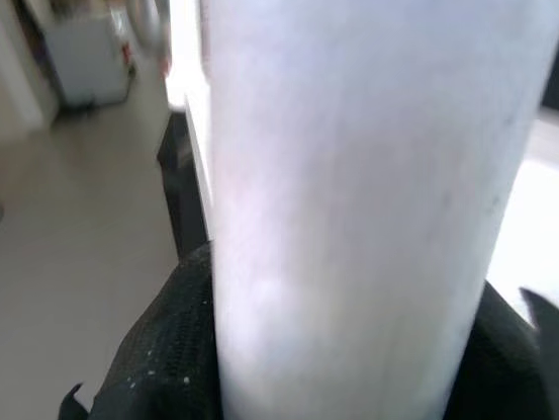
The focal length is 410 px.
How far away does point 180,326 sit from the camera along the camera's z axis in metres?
0.063

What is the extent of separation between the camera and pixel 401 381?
5.8cm

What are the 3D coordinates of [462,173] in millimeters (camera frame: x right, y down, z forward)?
(25, -5, 55)

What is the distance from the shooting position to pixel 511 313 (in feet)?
0.209

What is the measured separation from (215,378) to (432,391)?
3.2 cm

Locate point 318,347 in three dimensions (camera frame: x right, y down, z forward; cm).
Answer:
(0.5, 1.9, 5.6)

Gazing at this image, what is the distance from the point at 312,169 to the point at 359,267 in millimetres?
14

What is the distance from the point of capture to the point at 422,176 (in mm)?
54

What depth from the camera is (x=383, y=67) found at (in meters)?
0.052

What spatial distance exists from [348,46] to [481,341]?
0.046 meters

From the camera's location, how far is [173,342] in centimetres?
6.0

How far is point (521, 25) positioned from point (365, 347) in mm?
47

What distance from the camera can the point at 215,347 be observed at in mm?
64

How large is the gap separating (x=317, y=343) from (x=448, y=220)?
24mm

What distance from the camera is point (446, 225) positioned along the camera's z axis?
0.054 m

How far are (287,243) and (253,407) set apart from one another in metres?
0.028

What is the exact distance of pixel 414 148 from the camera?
2.10 inches

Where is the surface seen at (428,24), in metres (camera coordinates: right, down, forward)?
(0.019, -0.024, 0.052)
